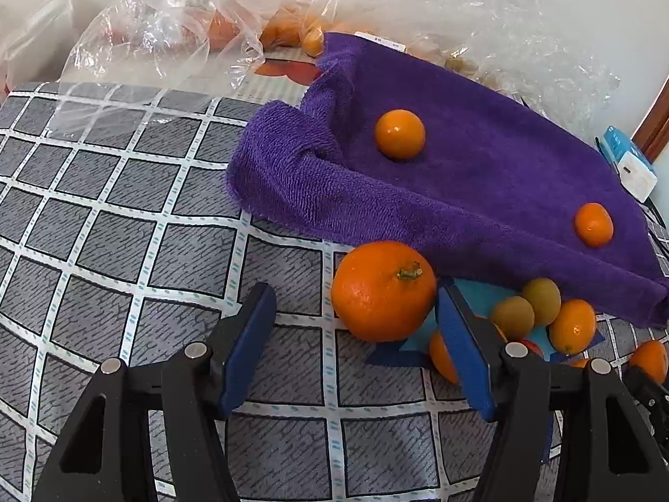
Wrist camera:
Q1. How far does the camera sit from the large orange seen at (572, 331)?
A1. It's 13 cm away.

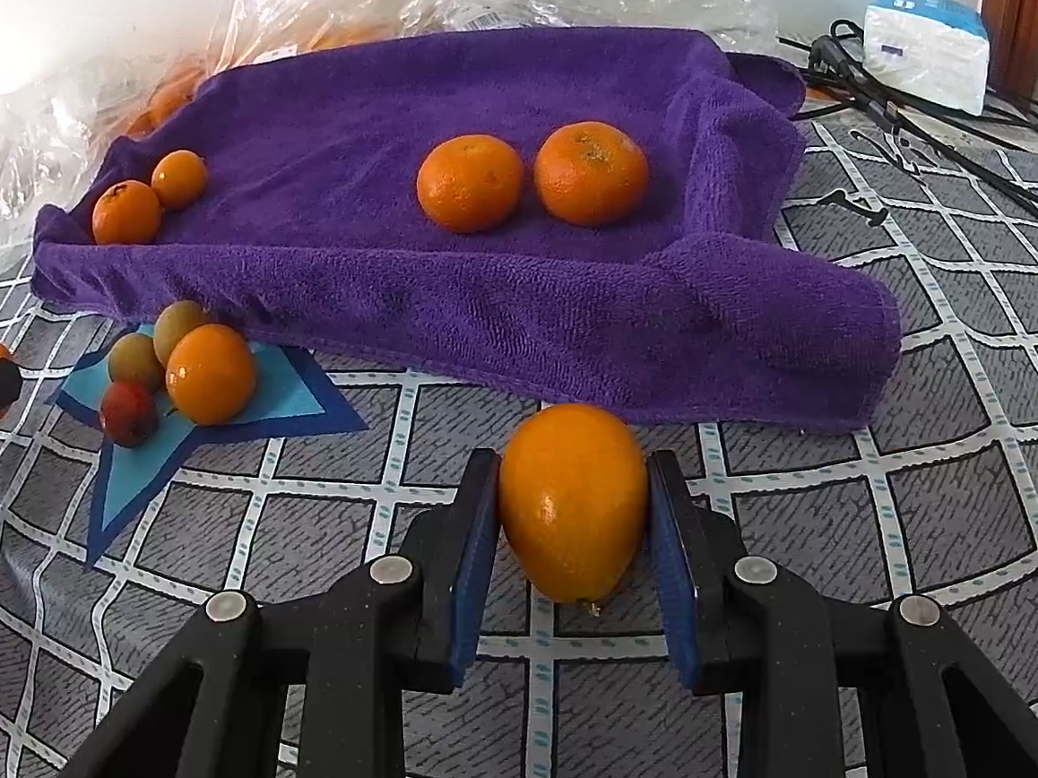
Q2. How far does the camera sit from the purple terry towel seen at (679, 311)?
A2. It's 13 cm away.

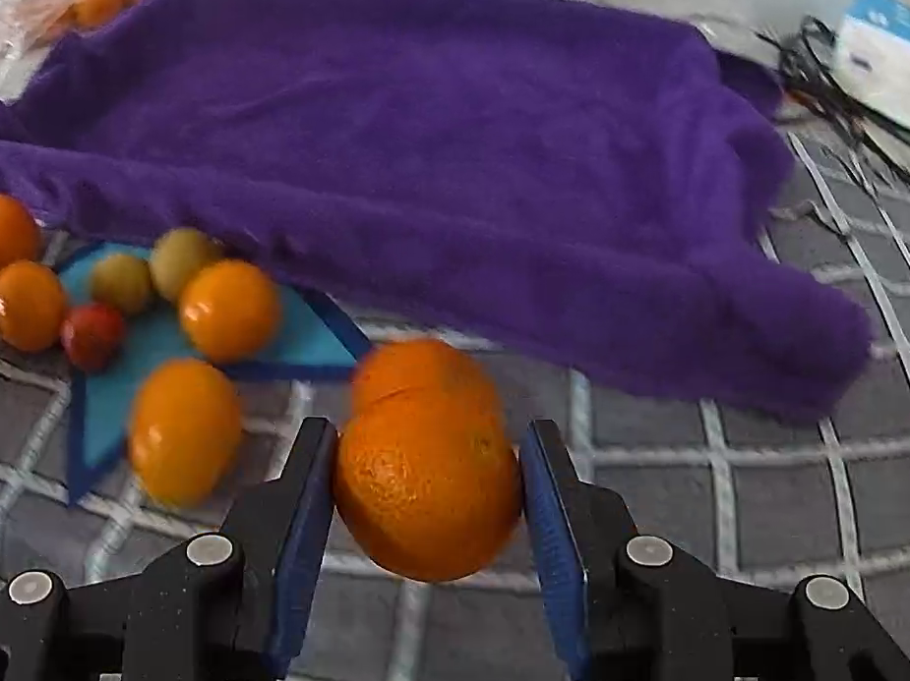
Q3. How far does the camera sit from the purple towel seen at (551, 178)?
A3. It's 25 cm away.

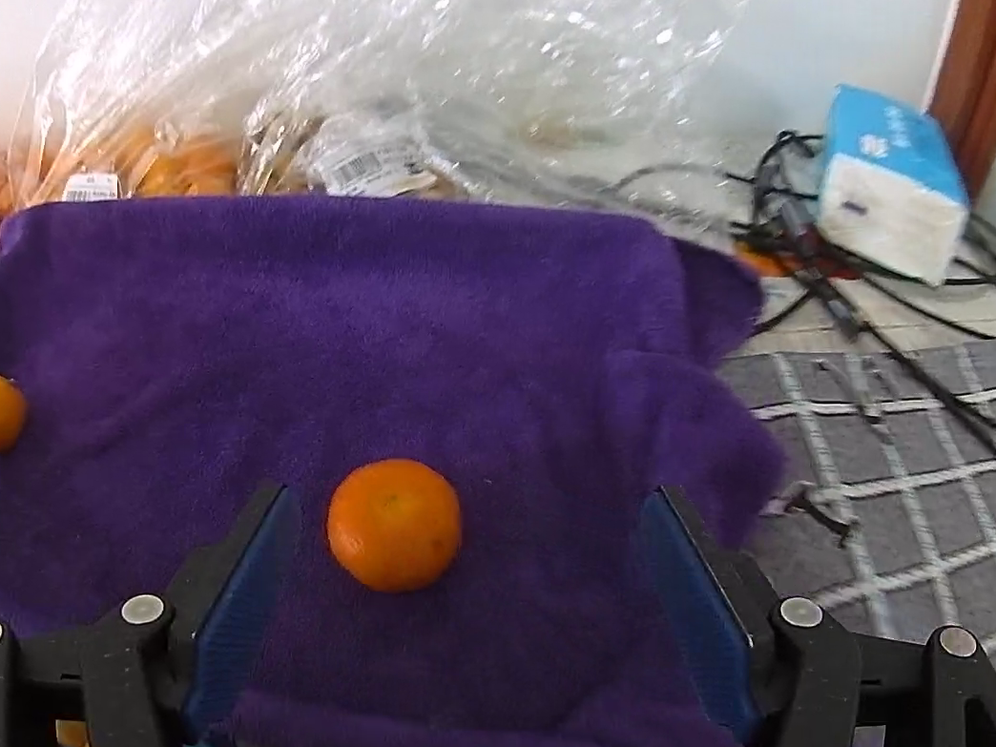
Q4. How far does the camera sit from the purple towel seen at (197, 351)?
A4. It's 24 cm away.

